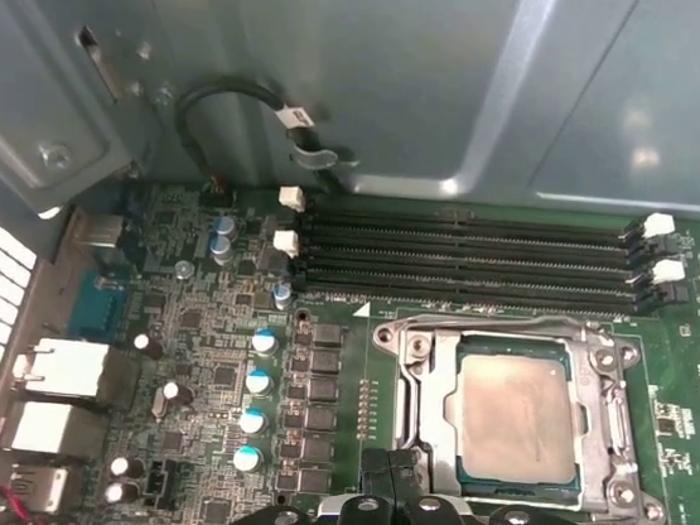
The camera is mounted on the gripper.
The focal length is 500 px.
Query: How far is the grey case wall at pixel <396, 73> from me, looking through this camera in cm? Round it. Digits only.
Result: 16
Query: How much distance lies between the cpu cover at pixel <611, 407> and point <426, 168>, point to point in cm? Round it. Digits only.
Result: 11
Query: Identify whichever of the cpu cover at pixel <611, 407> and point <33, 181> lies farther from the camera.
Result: cpu cover at pixel <611, 407>
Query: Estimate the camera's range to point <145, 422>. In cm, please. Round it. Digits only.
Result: 18
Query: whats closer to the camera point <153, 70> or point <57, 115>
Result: point <57, 115>
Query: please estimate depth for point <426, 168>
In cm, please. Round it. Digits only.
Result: 21
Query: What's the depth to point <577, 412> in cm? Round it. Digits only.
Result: 17
